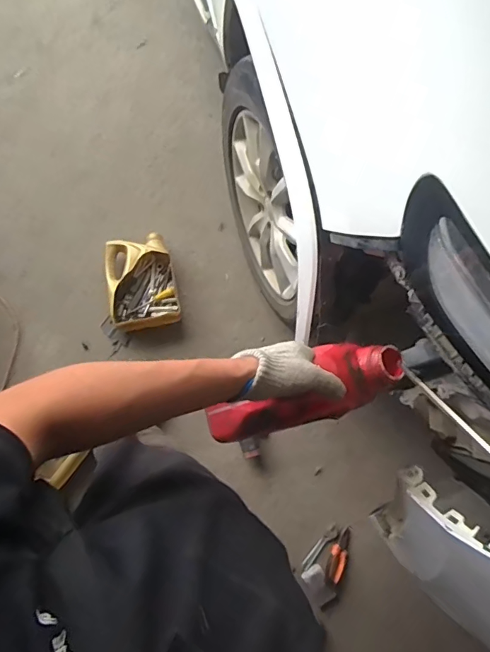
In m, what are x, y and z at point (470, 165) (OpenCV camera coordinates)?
(0.294, -0.209, 0.593)

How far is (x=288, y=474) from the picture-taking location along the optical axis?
53.36 inches

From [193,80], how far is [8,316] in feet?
3.464

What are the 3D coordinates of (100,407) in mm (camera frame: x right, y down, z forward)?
(-126, 71, 402)

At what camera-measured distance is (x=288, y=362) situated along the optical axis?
51.7 centimetres

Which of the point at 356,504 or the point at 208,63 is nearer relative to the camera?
the point at 356,504

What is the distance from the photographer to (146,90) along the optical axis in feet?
5.431

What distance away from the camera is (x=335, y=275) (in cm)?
85.5

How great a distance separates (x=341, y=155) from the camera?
2.295 feet

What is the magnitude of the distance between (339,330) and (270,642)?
0.749 m

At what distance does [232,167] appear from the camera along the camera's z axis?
136.8 cm

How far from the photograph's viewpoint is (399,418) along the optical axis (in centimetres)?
134.7

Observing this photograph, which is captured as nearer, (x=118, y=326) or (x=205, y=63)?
(x=118, y=326)

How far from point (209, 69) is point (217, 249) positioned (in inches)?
28.20

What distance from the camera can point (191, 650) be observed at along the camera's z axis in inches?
10.20

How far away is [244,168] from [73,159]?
27.36 inches

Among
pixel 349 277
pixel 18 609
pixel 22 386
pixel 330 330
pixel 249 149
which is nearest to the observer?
pixel 18 609

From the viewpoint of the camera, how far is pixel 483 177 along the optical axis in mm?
585

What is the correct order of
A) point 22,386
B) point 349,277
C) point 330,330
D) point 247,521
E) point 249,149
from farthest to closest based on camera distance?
1. point 249,149
2. point 330,330
3. point 349,277
4. point 247,521
5. point 22,386

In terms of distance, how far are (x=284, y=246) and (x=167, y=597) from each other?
93.5 centimetres

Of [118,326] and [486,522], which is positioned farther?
[118,326]

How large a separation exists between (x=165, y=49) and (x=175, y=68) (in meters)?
0.102

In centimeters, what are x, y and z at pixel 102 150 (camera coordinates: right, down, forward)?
(-50.3, -62.1, 161.6)
